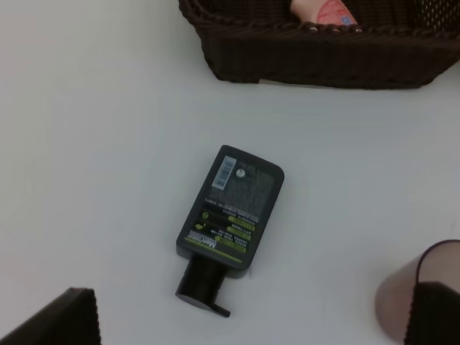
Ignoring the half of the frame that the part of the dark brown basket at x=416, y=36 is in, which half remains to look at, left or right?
Left.

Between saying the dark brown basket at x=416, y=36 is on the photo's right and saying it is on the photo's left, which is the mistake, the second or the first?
The second.

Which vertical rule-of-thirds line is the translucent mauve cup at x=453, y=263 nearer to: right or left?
Right.

